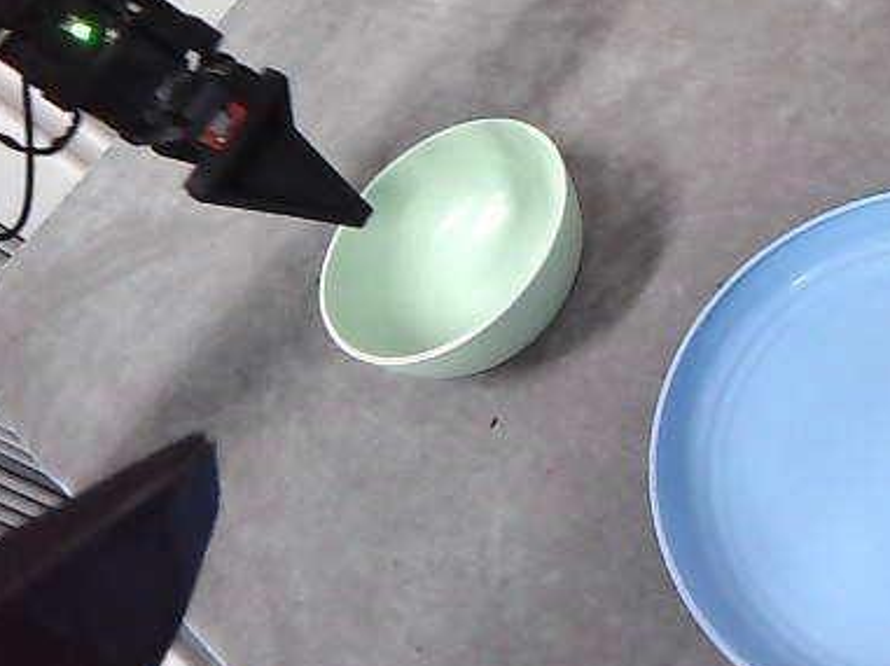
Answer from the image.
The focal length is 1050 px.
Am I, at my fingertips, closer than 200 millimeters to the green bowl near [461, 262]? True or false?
False

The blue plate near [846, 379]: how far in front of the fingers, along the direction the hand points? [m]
Around 0.247 meters

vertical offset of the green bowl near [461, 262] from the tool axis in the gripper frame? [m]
Down by 0.152 meters

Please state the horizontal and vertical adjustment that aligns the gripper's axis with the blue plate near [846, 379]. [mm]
Right by 93 millimeters / down by 133 millimeters

